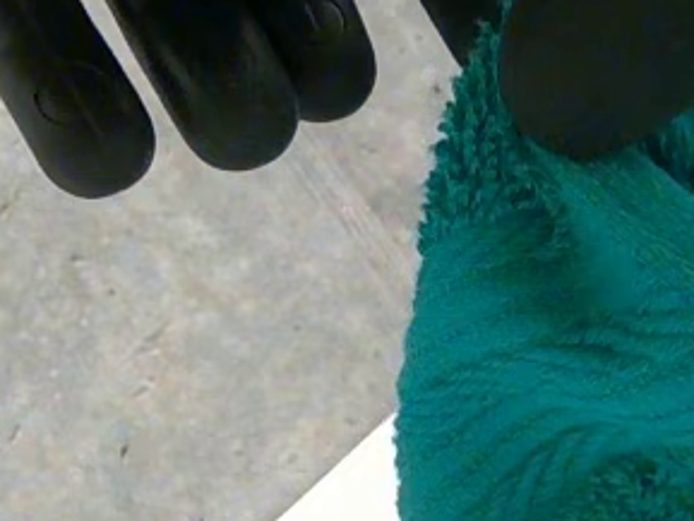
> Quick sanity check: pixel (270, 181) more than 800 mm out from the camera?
nope
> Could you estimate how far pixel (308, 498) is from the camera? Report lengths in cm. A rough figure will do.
about 62 cm
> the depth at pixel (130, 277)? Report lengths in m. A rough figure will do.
about 0.59 m
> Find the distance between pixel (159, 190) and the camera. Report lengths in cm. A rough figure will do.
about 59 cm
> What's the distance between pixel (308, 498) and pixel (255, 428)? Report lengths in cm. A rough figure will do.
about 6 cm
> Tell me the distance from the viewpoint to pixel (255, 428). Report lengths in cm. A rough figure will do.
about 62 cm
